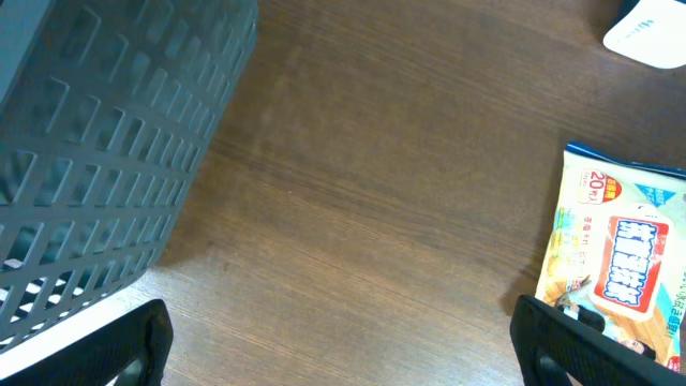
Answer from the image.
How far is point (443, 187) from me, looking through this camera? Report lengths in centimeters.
About 38.9 centimetres
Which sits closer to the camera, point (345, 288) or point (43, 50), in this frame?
Point (43, 50)
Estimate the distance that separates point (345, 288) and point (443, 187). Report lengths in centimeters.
About 15.6 centimetres
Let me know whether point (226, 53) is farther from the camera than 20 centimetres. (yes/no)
Yes
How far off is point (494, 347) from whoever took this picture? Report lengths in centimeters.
About 37.4 centimetres
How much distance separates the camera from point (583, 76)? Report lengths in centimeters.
About 39.6 centimetres
